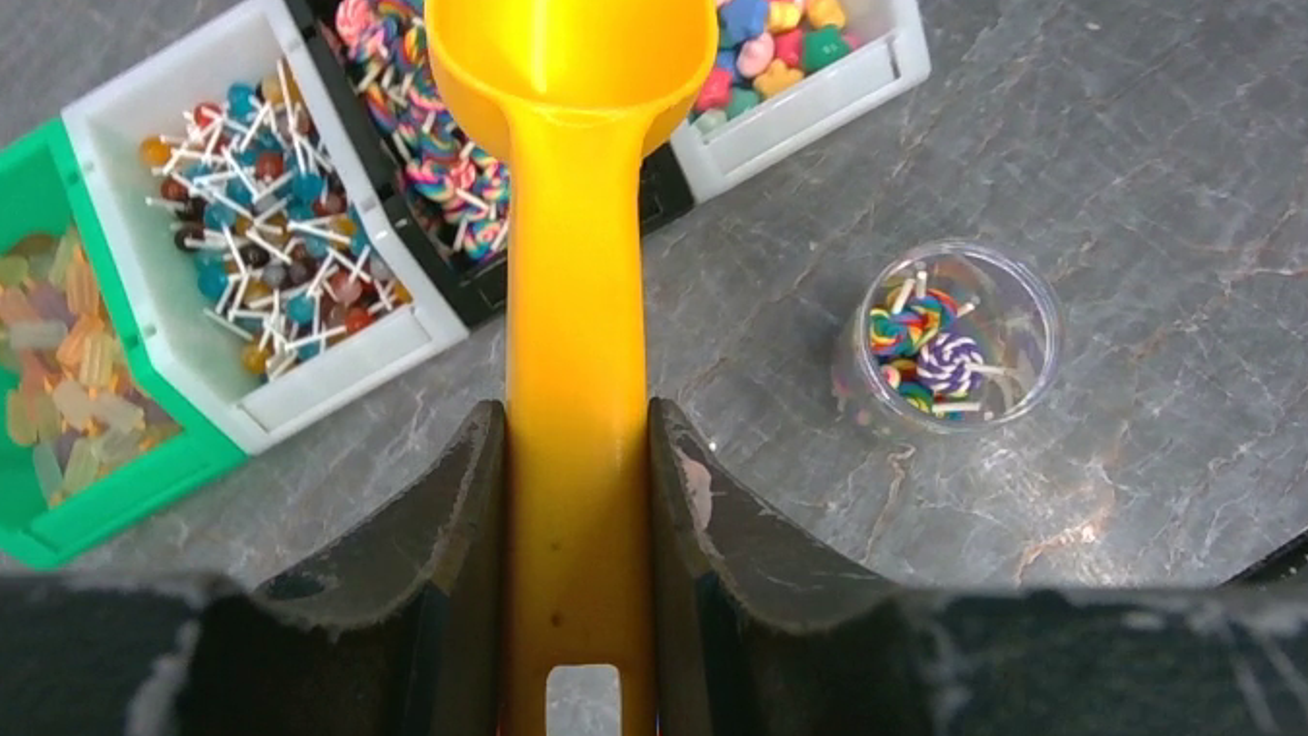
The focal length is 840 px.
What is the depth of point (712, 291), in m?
0.40
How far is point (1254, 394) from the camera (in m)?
0.35
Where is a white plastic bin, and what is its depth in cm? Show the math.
Position in the image: (128, 109)
Edge pixels: (149, 58), (340, 403)
Apparent size = sqrt((340 - 149)^2 + (403 - 58)^2) = 394 px
True size: about 18.8 cm
Distance from the camera = focal length * true size / apparent size = 840 * 18.8 / 394 = 40.1 cm
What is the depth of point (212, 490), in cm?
42.7
